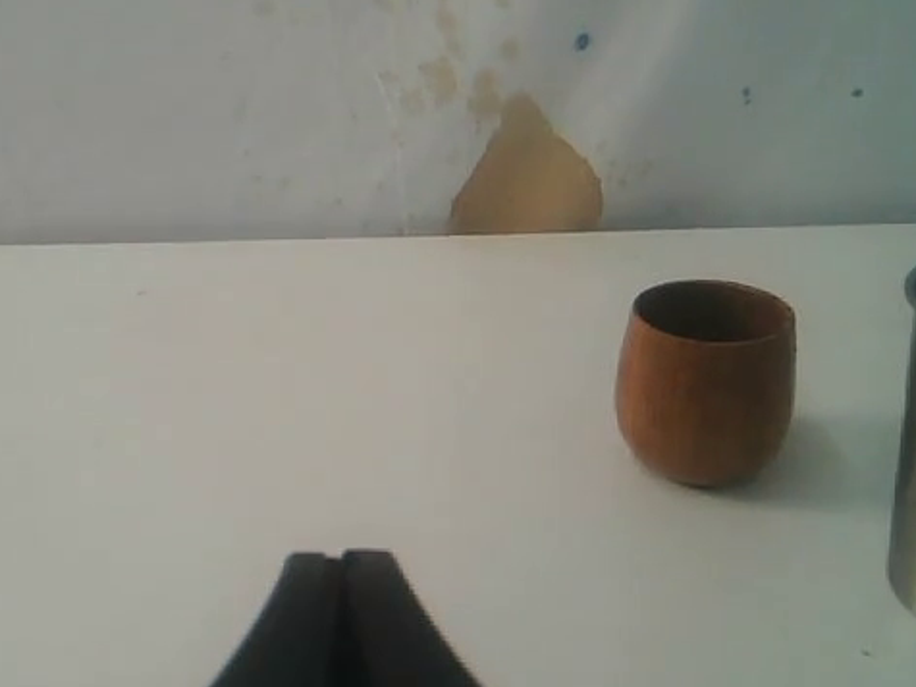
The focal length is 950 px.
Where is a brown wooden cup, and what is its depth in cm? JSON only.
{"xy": [708, 350], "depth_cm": 39.1}
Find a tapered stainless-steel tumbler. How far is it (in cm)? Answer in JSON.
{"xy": [915, 562], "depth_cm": 35.1}
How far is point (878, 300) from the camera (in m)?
0.574
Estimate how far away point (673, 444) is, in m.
0.419
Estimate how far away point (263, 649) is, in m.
0.090
